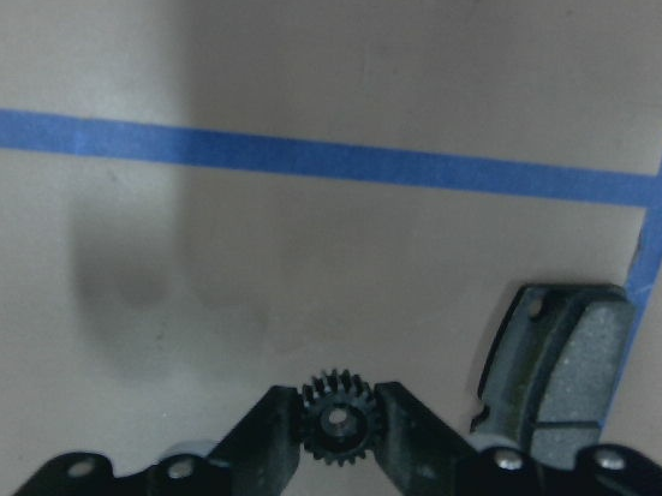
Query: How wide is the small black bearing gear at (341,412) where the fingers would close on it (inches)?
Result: Something like 0.8 inches.
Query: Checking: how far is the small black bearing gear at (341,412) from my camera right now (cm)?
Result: Looks like 14.1 centimeters.
